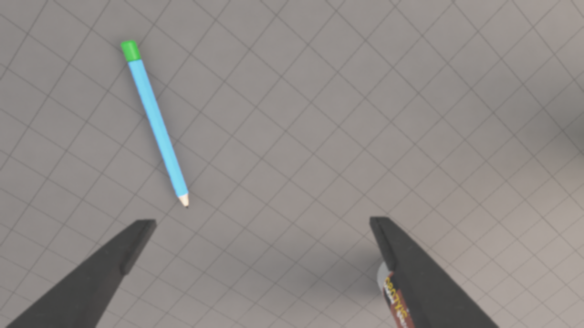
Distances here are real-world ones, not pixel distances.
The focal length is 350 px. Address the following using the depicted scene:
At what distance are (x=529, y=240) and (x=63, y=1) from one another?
1.200 feet

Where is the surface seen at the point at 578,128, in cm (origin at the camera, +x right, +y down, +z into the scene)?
(20.4, -2.6, 25.1)

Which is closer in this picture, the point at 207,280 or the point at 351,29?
the point at 351,29

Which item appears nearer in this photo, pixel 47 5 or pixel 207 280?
pixel 47 5

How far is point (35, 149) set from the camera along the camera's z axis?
0.745 feet

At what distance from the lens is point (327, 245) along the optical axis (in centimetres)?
27.2

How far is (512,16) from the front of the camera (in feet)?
0.719

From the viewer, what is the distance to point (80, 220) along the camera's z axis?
0.815 feet

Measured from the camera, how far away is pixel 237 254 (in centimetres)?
26.9

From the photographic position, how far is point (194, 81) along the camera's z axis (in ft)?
0.719

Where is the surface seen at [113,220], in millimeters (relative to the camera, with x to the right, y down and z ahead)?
(-127, 40, 250)

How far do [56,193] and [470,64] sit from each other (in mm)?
289

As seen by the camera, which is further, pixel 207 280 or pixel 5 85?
pixel 207 280

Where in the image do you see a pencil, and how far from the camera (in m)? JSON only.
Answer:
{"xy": [155, 118], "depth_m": 0.218}

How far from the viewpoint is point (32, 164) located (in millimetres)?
231

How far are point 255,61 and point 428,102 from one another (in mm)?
117

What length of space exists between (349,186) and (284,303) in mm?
116

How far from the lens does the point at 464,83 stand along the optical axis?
0.233 metres
